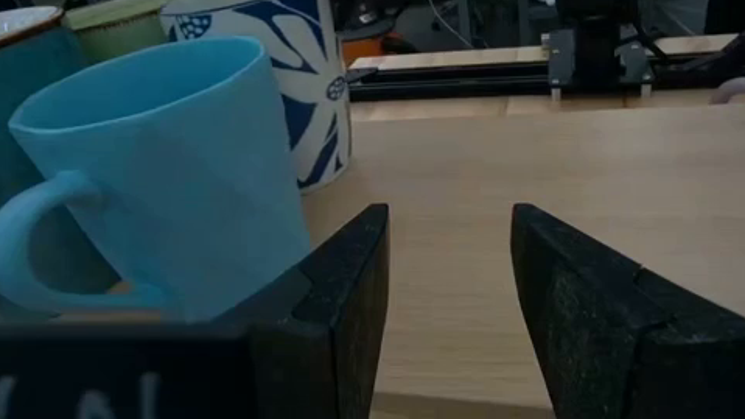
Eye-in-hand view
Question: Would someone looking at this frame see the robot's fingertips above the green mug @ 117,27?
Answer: No.

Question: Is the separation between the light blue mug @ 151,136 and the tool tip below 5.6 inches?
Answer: Yes.

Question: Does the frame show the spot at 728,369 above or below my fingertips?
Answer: Below.

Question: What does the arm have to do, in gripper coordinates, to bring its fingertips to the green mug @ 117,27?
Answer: 6.2 inches left; 1.0 inches up; 6.2 inches forward.

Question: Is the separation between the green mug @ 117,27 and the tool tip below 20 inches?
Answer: Yes.

